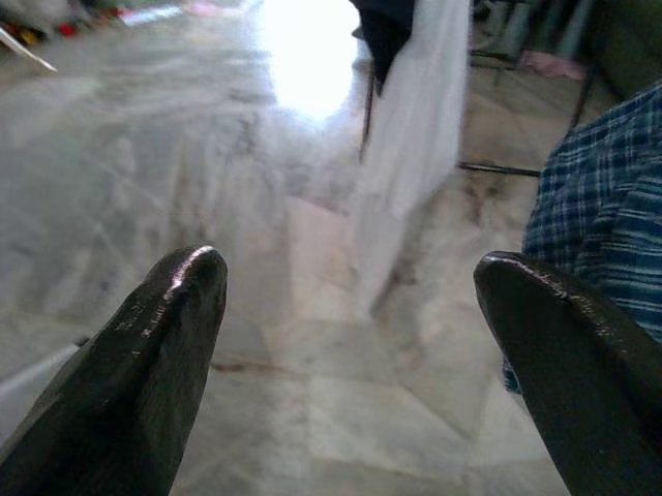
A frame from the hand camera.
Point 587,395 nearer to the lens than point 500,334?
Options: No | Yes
Yes
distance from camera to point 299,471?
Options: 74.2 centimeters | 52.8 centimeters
74.2 centimeters
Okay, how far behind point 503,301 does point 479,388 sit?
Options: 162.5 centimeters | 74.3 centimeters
74.3 centimeters
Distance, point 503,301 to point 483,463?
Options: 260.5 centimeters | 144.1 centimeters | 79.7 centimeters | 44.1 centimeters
79.7 centimeters
